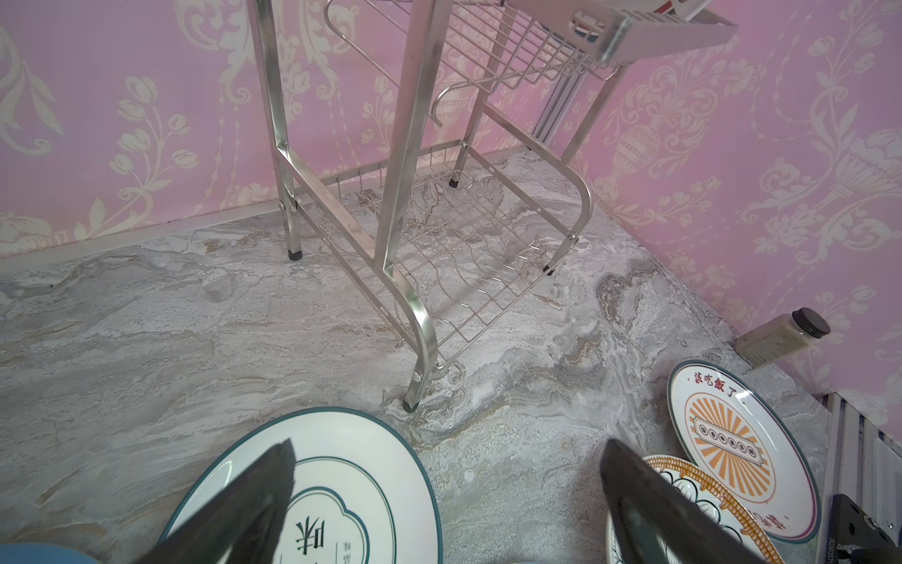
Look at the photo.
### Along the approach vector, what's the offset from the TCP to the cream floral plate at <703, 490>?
about 14.7 cm

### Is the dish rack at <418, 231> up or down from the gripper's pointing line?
down

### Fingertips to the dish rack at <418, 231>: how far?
about 42.0 cm

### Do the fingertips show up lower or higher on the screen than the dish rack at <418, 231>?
lower

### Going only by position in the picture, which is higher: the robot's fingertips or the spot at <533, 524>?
the robot's fingertips

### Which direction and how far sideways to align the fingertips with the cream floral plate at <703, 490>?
right 28.3 cm

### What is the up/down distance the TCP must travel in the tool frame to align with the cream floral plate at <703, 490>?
down 26.3 cm

